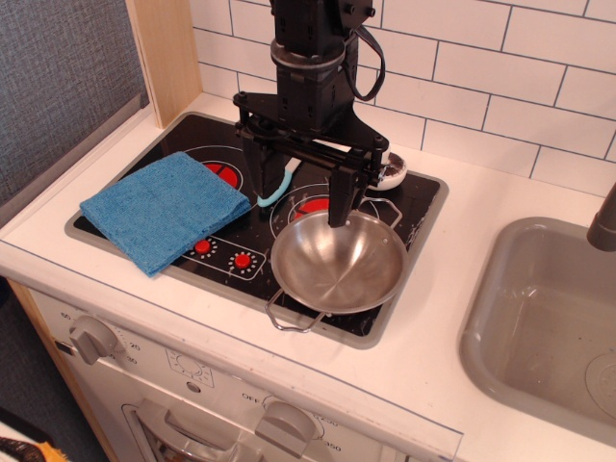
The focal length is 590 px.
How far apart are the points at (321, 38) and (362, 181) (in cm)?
8.8
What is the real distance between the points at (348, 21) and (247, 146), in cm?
10.5
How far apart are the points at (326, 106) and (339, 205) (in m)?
0.06
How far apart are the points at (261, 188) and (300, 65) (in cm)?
10.6
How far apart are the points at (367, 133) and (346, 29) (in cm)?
6.1
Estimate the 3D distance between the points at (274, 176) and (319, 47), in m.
0.11
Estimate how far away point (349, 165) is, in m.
0.33
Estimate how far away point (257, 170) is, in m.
0.37
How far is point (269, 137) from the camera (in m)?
0.36
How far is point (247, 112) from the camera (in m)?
0.36
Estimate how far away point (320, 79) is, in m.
0.31
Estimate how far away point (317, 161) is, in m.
0.35
